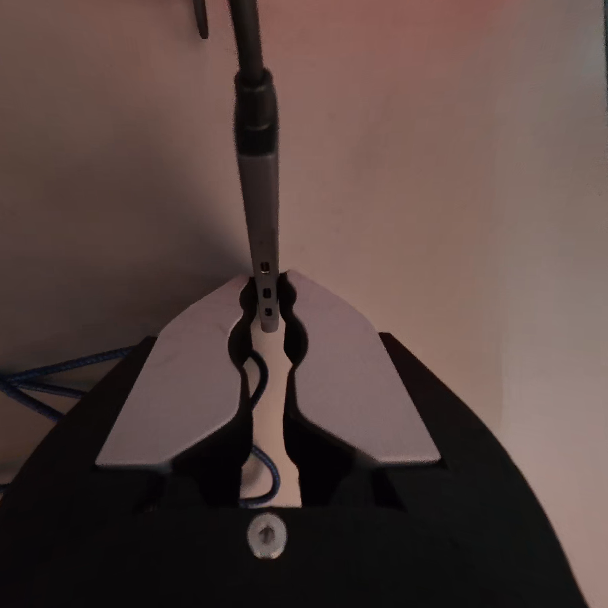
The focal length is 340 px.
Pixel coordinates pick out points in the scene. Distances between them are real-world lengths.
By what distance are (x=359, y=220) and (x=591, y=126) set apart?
186 mm

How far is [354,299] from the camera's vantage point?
0.599 feet

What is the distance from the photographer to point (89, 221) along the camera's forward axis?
0.14 m

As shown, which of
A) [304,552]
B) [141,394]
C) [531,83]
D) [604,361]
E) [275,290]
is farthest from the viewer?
[604,361]

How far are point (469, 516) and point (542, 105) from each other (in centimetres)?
26.3

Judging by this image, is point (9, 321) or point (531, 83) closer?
point (9, 321)

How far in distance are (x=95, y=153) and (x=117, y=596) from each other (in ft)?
0.51

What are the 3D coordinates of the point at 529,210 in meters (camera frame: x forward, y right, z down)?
(0.225, 0.138, -0.059)

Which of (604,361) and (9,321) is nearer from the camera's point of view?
(9,321)

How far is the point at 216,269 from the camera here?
6.17 inches

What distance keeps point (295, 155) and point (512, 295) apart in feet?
0.51

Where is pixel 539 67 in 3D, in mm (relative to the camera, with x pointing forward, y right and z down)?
(228, 146, -149)

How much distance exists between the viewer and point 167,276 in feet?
0.49

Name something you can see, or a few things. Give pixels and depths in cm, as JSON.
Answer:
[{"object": "grey hub", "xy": [264, 227], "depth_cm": 8.8}]

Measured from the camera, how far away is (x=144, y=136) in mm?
145

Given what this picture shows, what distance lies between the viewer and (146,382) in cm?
7.8

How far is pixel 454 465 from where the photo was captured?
0.220ft

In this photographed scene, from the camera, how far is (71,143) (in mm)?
134
